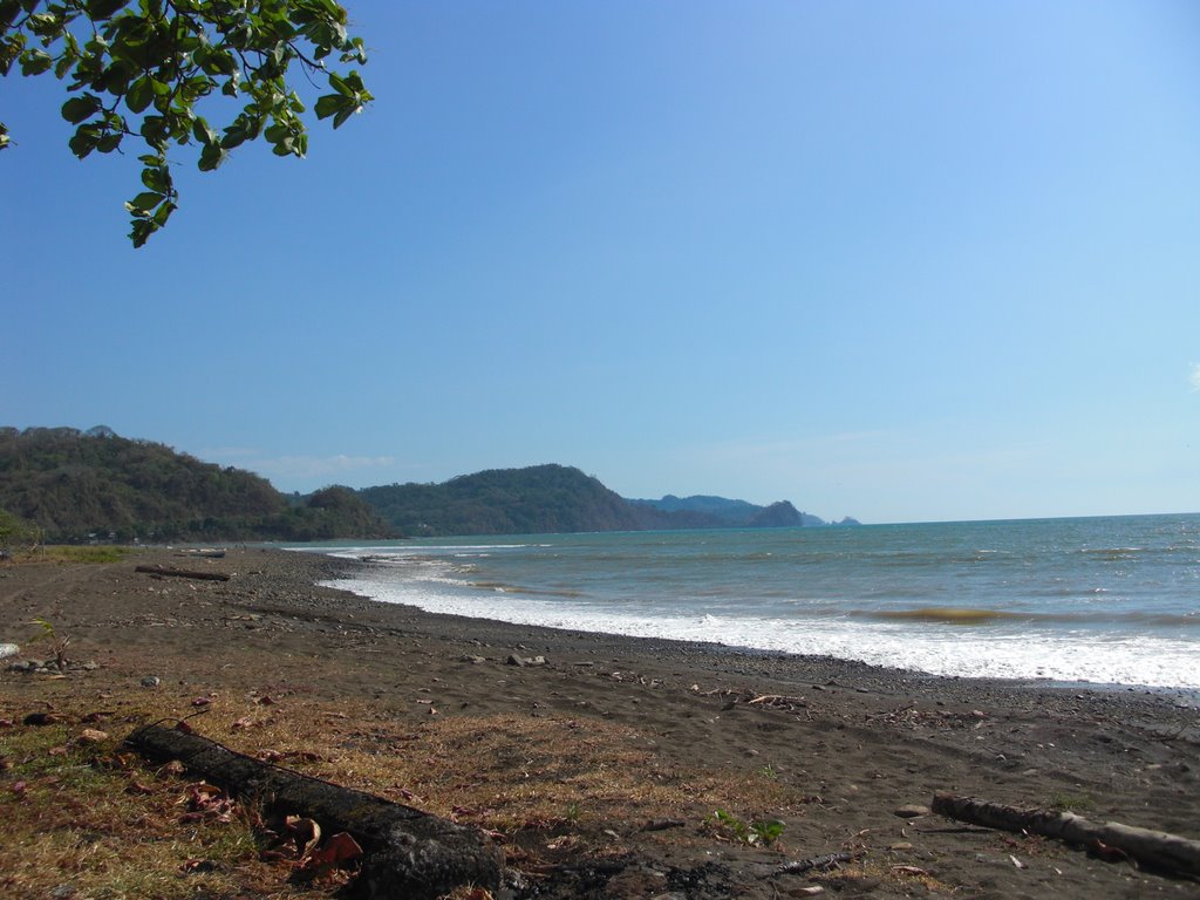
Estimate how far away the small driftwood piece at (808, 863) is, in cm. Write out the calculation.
Edges: (774, 870), (853, 858)
Real size ≈ 33.8 cm
Apparent size = √((853 − 774)² + (870 − 858)²) = 80 px
Focal length ≈ 820 px
Distance = focal length × real size / apparent size = 820 × 33.8 / 80 = 346.4 cm
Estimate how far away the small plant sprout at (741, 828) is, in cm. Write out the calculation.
Edges: (708, 822), (782, 835)
Real size ≈ 35.5 cm
Apparent size = √((782 − 708)² + (835 − 822)²) = 75 px
Distance = focal length × real size / apparent size = 820 × 35.5 / 75 = 388.1 cm
